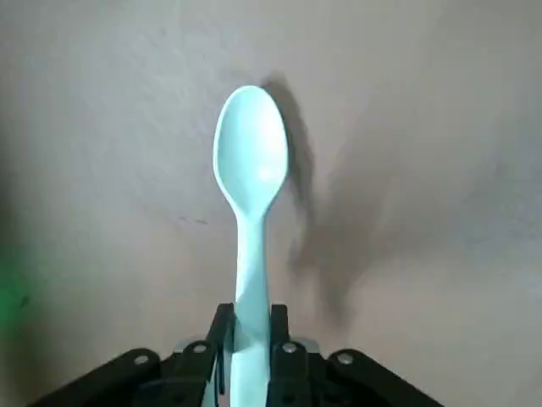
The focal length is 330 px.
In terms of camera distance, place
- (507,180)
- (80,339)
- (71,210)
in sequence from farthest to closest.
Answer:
(80,339), (71,210), (507,180)

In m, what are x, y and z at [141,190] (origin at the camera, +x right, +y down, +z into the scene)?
(-0.076, -0.008, 0.189)

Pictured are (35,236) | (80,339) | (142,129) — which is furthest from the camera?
(80,339)

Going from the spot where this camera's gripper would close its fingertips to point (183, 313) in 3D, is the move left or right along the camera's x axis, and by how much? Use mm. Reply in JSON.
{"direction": "left", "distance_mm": 53}

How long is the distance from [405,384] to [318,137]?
102mm

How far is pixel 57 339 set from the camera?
281mm

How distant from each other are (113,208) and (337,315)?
0.149m

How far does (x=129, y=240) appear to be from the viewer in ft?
0.683

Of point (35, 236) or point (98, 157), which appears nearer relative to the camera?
point (98, 157)

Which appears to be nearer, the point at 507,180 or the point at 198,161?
the point at 507,180

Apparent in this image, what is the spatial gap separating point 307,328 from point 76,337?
0.660 ft

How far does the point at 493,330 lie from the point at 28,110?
28.2cm

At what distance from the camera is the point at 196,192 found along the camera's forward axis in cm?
18.0

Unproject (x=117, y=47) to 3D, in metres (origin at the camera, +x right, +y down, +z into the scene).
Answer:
(-0.074, -0.075, 0.155)

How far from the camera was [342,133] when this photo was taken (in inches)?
5.78

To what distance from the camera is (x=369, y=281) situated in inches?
6.99

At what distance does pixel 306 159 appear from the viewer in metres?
0.156

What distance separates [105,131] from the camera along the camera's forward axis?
0.177 meters

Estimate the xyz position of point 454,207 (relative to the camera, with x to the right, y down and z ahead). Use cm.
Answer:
(8.3, 0.1, 14.9)

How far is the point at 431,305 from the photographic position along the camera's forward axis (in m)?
0.175

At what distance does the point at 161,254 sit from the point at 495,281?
18.6 centimetres

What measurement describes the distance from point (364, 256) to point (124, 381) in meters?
0.122

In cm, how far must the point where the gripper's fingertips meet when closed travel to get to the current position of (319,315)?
5.6

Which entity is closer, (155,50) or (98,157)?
(155,50)

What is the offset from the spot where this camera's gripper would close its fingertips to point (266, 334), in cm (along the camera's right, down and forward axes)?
(0.6, -0.3, -2.5)

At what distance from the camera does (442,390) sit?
0.654 ft

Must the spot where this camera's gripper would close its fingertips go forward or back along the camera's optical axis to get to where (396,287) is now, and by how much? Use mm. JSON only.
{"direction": "forward", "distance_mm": 20}
